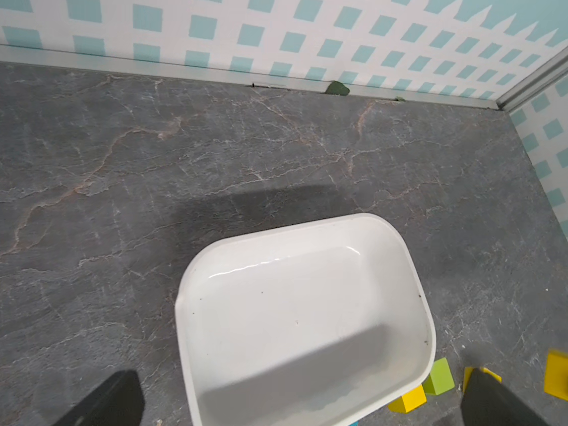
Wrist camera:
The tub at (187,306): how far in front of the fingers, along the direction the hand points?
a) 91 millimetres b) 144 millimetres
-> b
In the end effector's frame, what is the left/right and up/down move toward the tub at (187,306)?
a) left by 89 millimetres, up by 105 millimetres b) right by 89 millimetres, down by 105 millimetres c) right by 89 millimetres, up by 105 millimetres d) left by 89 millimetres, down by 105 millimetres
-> d
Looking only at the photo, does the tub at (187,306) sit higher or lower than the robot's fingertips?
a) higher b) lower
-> a
